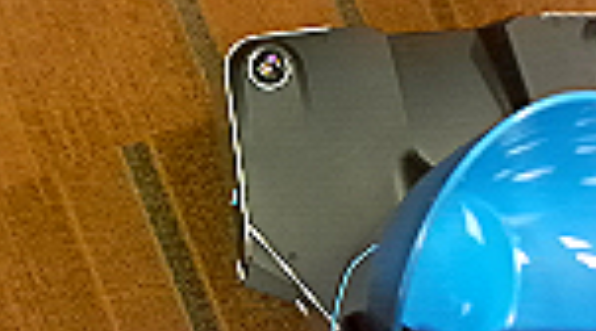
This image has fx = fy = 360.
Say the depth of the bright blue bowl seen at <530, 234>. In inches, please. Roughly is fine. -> 7
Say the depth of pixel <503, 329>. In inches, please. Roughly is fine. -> 7
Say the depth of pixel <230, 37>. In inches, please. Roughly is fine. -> 29
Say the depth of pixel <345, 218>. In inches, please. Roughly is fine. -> 17
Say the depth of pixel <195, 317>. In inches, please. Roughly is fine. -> 27
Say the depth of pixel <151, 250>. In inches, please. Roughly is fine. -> 27
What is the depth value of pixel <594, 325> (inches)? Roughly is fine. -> 6
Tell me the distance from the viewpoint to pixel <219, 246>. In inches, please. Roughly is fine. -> 28
